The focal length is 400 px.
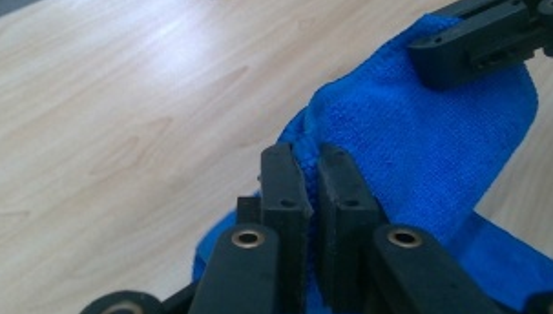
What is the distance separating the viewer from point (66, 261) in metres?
0.20

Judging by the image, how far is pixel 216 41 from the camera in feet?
1.02

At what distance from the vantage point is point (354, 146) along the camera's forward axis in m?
0.12

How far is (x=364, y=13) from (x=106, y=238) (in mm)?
272

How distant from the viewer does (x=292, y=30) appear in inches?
12.76

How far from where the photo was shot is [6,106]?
0.26m

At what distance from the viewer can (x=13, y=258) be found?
19.7 centimetres

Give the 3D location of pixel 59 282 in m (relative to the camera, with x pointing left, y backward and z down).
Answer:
(0.108, -0.192, 0.062)

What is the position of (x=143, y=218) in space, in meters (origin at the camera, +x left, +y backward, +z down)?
(0.073, -0.215, 0.034)

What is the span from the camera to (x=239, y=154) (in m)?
0.25

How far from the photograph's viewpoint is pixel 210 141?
250 millimetres

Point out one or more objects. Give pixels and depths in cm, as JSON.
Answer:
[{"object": "blue cloth", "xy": [422, 145], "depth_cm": 14.6}]

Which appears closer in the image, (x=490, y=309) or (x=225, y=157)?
(x=490, y=309)

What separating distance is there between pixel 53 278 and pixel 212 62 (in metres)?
0.18

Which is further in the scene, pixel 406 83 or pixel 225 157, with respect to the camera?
pixel 225 157

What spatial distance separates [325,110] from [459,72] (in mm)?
69

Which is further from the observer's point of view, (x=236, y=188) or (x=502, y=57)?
(x=236, y=188)

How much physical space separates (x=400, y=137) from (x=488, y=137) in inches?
1.84
